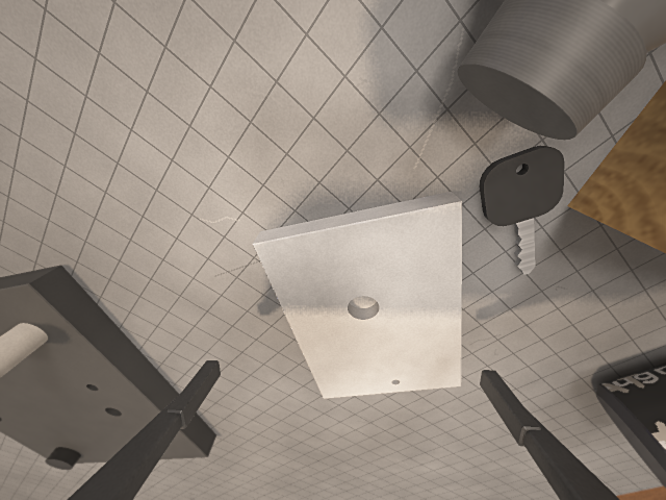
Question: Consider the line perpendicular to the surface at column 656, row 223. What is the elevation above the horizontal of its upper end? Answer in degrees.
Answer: about 0 degrees

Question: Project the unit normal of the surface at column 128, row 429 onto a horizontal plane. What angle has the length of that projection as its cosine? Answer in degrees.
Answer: about 90 degrees

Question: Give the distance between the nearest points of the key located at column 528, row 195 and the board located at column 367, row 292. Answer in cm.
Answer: about 1.0 centimetres

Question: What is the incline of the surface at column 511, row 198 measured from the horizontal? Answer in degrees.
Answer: about 0 degrees

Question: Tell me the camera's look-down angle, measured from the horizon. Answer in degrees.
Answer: about 59 degrees

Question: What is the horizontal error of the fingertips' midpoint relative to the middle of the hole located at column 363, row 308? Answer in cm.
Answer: about 1.5 centimetres

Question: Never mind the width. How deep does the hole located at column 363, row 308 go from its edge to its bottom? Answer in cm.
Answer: about 0.7 centimetres

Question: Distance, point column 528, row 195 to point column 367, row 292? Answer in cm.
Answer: about 7.1 centimetres

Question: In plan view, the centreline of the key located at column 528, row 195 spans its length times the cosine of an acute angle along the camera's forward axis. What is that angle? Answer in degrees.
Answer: about 27 degrees

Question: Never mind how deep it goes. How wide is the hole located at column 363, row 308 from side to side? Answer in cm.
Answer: about 1.4 centimetres

